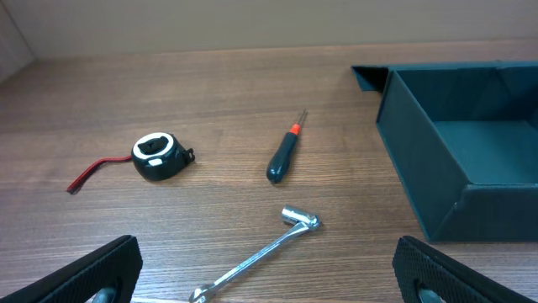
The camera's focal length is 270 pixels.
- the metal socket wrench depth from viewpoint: 25 cm
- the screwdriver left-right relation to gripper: right
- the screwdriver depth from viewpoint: 30 cm
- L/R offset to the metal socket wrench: right by 3 cm
